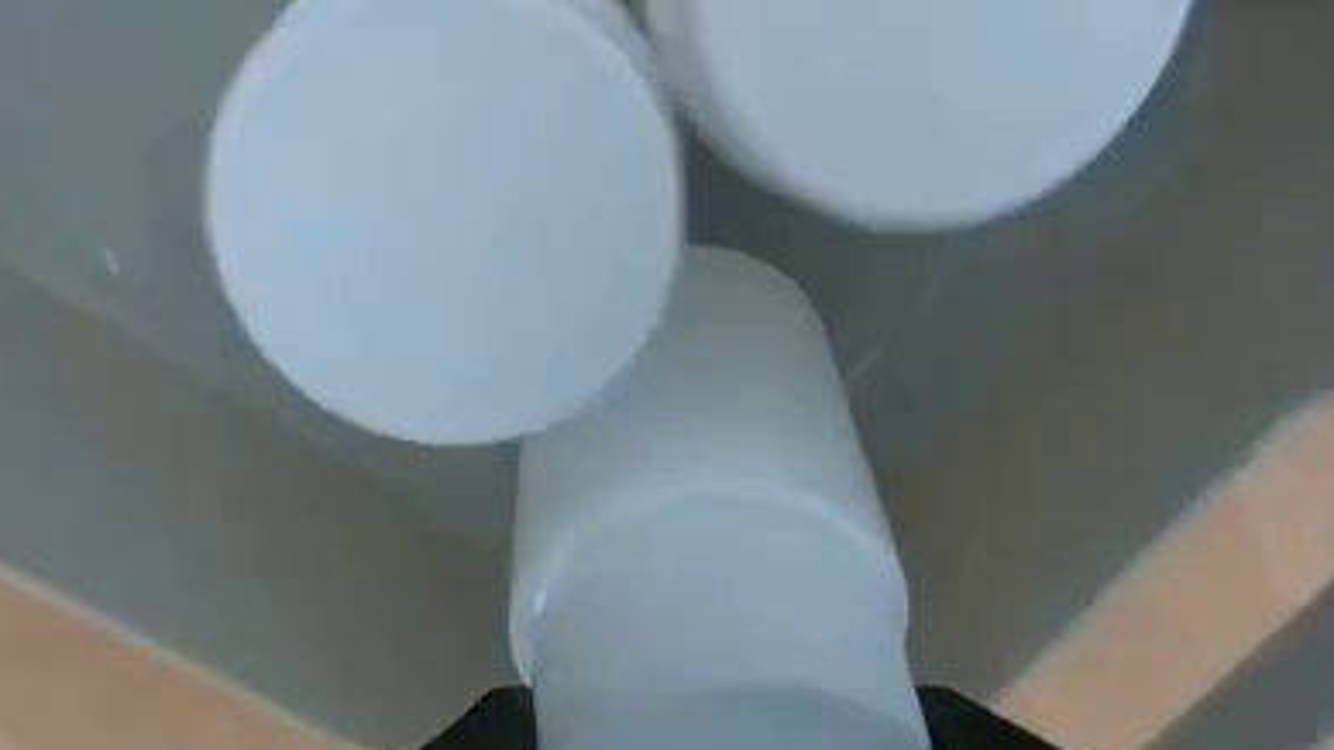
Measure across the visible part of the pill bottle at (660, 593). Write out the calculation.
Real size ≈ 3.6 cm
Opposite edges: (510, 613), (899, 563)
Apparent size = √((899 - 510)² + (613 - 563)²) = 392 px
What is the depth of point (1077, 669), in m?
0.20
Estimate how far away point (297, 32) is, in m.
0.07
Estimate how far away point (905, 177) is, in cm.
7.9
